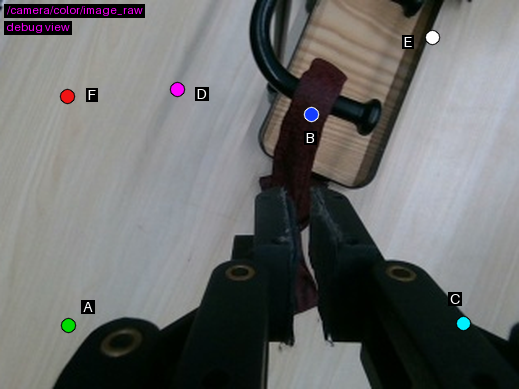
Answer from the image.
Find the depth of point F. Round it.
Around 33 centimeters.
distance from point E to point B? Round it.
Around 27 centimeters.
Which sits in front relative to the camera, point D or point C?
Point C.
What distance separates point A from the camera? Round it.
Around 32 centimeters.
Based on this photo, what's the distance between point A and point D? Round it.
Around 23 centimeters.
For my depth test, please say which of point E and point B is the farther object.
Point E.
